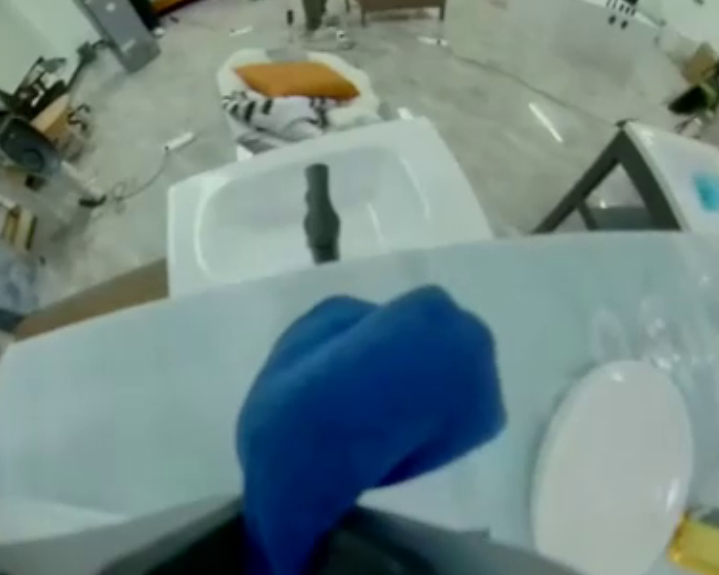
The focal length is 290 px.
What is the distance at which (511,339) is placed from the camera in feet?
0.569

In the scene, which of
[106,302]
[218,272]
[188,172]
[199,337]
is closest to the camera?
[199,337]

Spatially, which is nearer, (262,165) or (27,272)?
(262,165)

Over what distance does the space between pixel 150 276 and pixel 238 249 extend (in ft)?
2.867

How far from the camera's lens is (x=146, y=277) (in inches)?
43.56

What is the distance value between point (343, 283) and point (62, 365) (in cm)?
25.7

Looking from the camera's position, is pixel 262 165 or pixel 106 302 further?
pixel 106 302

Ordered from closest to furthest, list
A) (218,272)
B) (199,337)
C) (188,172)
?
(199,337)
(218,272)
(188,172)

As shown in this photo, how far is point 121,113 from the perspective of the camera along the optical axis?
6.280 ft

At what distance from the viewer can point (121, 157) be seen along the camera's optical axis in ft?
5.524

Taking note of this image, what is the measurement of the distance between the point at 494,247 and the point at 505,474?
0.465ft

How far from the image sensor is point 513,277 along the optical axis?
0.189 m

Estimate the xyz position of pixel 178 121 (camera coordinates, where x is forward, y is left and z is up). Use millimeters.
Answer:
(1798, 1254, 1337)

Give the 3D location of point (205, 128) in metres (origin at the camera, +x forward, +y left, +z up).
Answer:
(1.746, 0.991, 1.166)

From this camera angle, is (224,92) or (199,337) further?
(224,92)

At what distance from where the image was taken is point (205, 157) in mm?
1636

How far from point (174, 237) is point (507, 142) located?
192.7cm

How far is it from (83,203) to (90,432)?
2.376m

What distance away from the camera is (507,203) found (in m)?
1.480

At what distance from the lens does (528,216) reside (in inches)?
57.25

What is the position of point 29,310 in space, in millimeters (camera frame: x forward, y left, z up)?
(1101, 2125, -18)

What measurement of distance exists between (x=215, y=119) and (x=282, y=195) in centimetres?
173.7

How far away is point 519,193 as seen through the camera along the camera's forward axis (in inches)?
59.62
